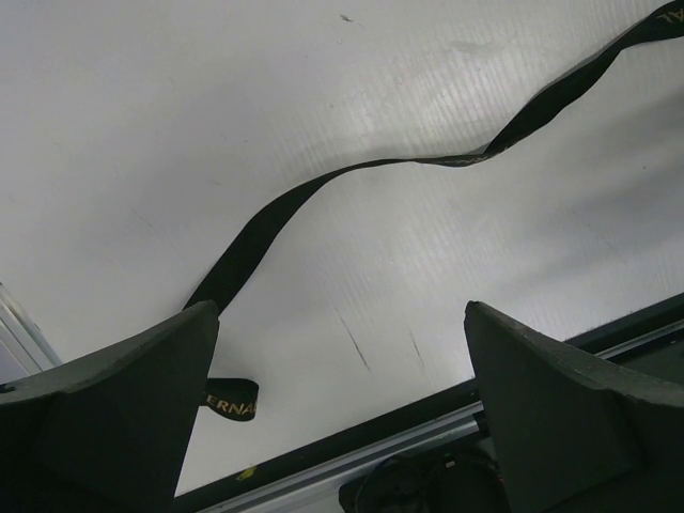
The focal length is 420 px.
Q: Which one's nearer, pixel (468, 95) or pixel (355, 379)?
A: pixel (468, 95)
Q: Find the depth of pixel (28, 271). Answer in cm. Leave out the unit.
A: 28.9
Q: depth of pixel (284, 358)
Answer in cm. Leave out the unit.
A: 31.4
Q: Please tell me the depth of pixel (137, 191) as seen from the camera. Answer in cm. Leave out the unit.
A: 27.4
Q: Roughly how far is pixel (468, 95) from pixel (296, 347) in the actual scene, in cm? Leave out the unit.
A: 20.9
